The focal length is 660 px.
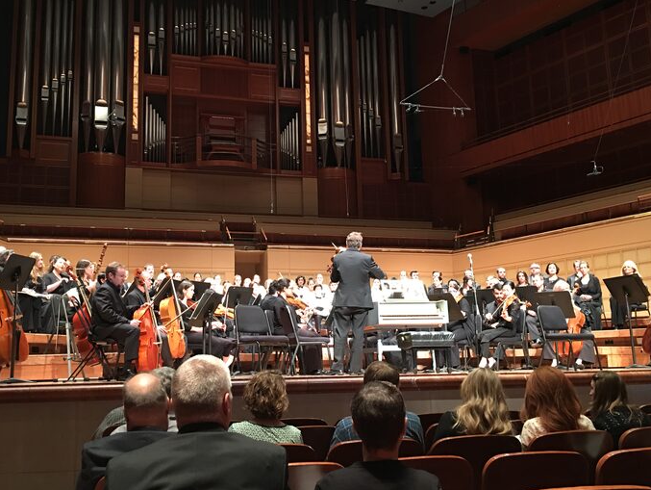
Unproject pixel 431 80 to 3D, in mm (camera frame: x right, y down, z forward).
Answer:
(2622, -4083, 16639)

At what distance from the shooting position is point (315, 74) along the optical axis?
15.9 metres

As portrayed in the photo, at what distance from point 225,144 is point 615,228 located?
8.21 m

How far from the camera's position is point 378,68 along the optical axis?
54.2 ft

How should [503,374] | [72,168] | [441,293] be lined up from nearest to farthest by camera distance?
[503,374]
[441,293]
[72,168]

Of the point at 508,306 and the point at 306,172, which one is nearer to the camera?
the point at 508,306

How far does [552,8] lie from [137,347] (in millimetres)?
12124

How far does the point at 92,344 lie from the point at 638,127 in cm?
1111

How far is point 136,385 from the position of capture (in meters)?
2.30

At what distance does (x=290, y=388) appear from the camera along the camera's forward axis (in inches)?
198

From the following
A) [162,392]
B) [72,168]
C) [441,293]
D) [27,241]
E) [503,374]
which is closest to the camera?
[162,392]

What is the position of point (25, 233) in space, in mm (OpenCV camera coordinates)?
(-5504, -212, 12024)

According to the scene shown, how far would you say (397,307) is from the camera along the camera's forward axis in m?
7.01

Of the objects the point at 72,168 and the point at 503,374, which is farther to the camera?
the point at 72,168

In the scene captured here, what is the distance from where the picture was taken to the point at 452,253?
14718mm

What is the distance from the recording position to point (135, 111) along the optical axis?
14.5m

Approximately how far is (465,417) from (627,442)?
646 millimetres

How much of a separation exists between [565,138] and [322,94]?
5.54 m

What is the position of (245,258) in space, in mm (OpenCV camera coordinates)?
(-1666, 281, 13804)

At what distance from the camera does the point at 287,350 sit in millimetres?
8014

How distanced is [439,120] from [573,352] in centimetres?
888

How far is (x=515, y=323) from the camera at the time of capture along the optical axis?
26.9 ft

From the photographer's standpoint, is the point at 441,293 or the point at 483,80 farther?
the point at 483,80
